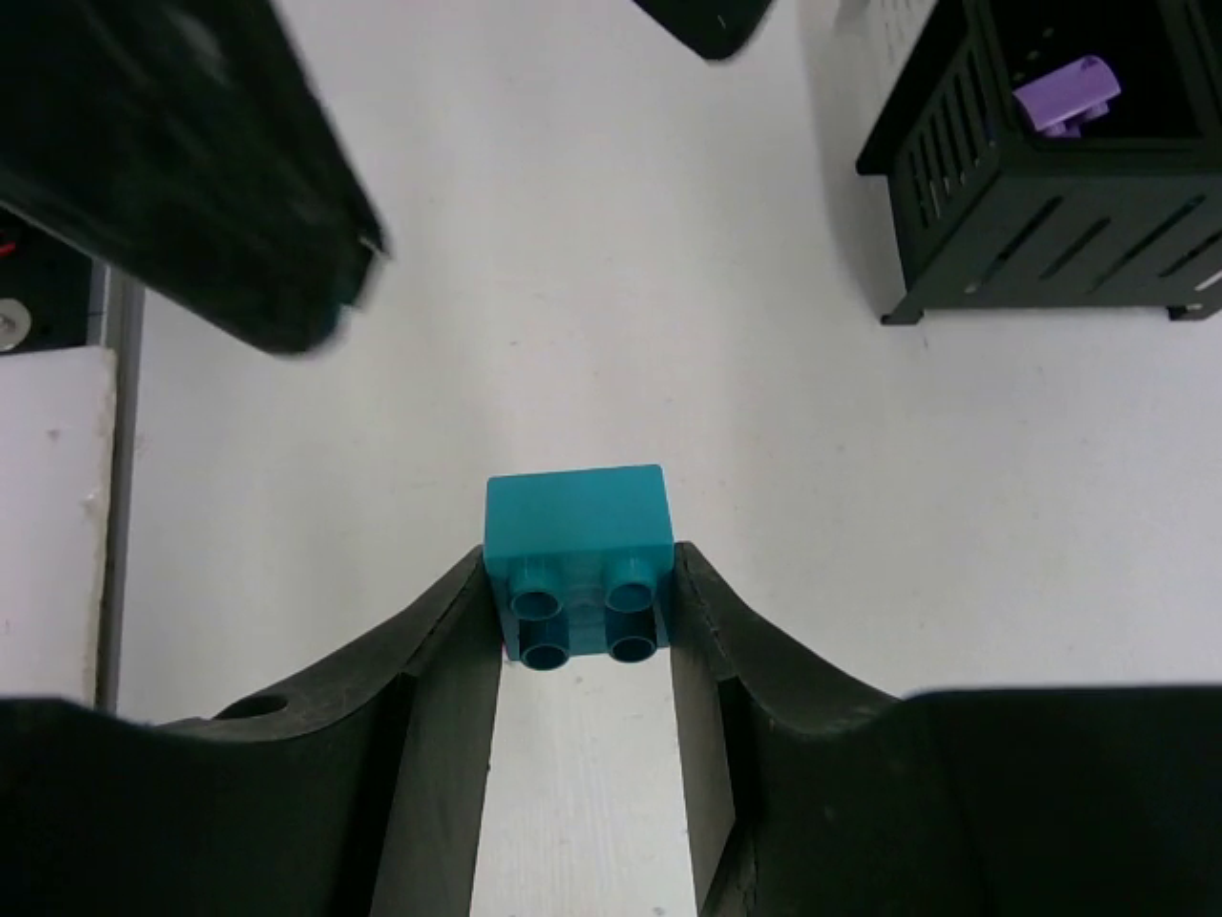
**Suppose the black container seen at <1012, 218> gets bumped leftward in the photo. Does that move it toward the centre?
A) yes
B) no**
A

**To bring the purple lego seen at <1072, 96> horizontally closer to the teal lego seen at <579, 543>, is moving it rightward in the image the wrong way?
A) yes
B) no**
A

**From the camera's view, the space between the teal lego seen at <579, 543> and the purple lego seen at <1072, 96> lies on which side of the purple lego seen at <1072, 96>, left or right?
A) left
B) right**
A

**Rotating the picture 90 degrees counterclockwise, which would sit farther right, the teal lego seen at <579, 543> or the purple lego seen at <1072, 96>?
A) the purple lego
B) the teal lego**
B

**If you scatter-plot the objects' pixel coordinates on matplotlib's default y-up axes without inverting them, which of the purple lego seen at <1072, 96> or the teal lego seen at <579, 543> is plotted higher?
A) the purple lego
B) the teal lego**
B

